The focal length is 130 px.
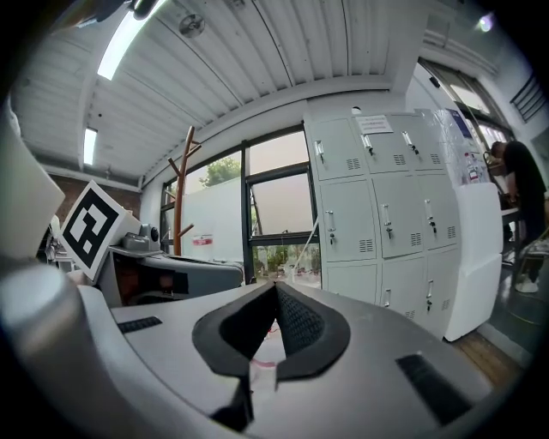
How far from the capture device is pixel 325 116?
117.3 cm

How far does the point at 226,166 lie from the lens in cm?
200.8

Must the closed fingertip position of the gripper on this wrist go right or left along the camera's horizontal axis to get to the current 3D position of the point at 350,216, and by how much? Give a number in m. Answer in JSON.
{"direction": "right", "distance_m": 0.390}

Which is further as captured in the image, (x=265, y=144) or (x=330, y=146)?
(x=265, y=144)

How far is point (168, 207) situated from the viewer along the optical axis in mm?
2510

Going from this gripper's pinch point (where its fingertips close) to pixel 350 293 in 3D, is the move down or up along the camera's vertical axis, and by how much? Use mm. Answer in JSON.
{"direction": "down", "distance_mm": 348}

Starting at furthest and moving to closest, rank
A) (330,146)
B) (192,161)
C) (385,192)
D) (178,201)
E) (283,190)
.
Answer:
(192,161) > (283,190) > (330,146) > (385,192) > (178,201)

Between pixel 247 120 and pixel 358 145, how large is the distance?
1.530m

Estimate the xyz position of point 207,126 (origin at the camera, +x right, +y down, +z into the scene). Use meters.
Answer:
(-1.102, -1.461, 1.659)

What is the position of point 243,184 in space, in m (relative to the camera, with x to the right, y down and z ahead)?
(-0.453, -0.456, 1.699)

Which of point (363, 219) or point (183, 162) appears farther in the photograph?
point (363, 219)

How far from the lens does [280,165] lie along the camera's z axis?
1676 mm

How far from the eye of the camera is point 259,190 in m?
1.767

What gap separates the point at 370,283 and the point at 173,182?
3815 mm

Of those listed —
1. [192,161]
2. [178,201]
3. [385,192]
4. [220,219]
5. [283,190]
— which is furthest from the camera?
[192,161]

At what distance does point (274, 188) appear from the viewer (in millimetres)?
1685

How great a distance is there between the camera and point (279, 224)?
1.674 m

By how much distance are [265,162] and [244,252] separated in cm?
127.6

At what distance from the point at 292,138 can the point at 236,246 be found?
172.8cm

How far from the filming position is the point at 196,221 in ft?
7.027

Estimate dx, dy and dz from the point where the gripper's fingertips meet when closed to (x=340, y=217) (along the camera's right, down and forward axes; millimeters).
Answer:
(340, -58, 532)

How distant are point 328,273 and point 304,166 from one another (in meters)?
1.219

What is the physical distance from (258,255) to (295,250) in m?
0.509

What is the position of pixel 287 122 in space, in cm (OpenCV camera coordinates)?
(15.5, -132.5, 154.2)

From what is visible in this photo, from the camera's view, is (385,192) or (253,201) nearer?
(385,192)

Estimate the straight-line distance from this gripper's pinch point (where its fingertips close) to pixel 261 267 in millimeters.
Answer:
1711

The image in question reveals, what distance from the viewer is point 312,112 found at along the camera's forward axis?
122.7cm
